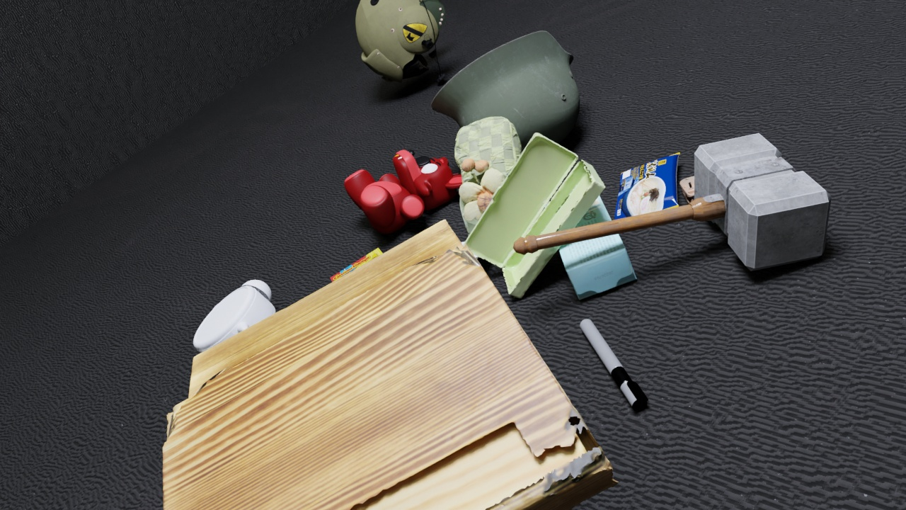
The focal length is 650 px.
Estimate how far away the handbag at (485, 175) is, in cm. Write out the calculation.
Opposite edges: (461, 127), (471, 231)
Real span ≈ 15.5 cm
Apparent span = √((471 − 461)² + (231 − 127)²) = 104 px
Distance = focal length × real span / apparent span = 650 × 15.5 / 104 = 96.9 cm
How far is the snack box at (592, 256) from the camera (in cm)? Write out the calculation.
Opposite edges: (597, 197), (633, 281)
Real span ≈ 11.7 cm
Apparent span = √((633 − 597)² + (281 − 197)²) = 91 px
Distance = focal length × real span / apparent span = 650 × 11.7 / 91 = 83.6 cm
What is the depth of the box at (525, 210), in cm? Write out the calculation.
Opposite edges: (575, 154), (491, 263)
Real span ≈ 17.4 cm
Apparent span = √((575 − 491)² + (263 − 154)²) = 138 px
Distance = focal length × real span / apparent span = 650 × 17.4 / 138 = 82.0 cm
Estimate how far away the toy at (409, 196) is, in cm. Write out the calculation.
Opposite edges: (358, 207), (447, 159)
Real span ≈ 17.5 cm
Apparent span = √((447 − 358)² + (207 − 159)²) = 101 px
Distance = focal length × real span / apparent span = 650 × 17.5 / 101 = 112.6 cm
